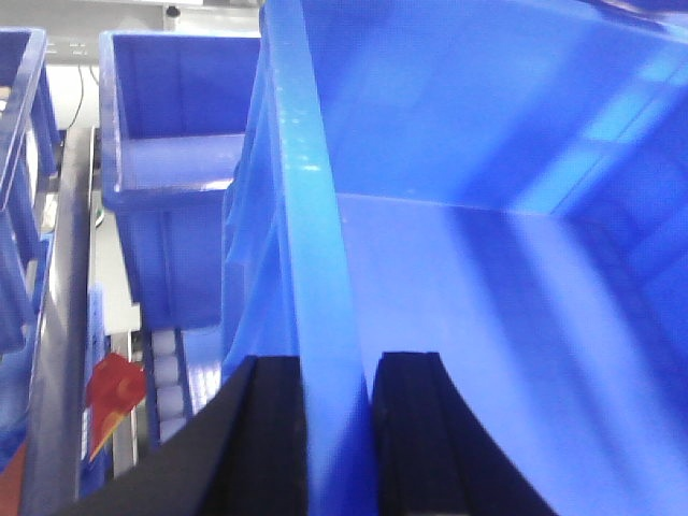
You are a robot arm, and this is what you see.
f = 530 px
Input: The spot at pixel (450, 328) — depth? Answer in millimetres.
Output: The spot at pixel (450, 328) appears at a camera distance of 340 millimetres.
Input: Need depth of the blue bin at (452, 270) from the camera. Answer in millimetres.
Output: From the lens, the blue bin at (452, 270) is about 369 millimetres away.
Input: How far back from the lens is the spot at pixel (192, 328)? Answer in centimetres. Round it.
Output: From the viewpoint of this photo, the spot at pixel (192, 328) is 61 centimetres away.
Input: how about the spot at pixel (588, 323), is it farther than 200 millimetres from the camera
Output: Yes.
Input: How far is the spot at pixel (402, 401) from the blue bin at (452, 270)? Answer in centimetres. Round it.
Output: The blue bin at (452, 270) lies at a distance from the spot at pixel (402, 401) of about 28 centimetres.
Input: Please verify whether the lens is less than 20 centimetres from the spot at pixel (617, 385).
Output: No.
